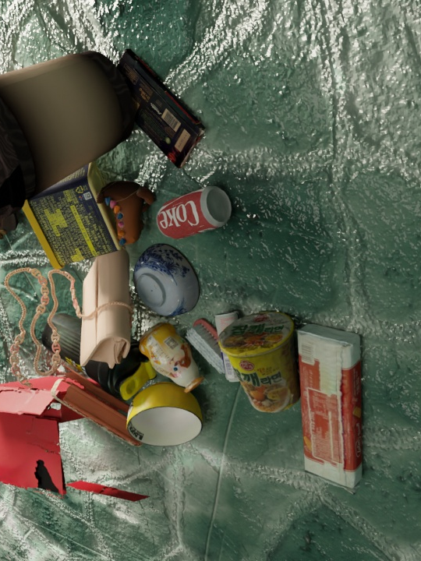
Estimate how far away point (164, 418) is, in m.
1.081
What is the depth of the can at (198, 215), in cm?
93.2
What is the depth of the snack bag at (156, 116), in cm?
92.7
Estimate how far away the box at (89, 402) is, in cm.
116.8
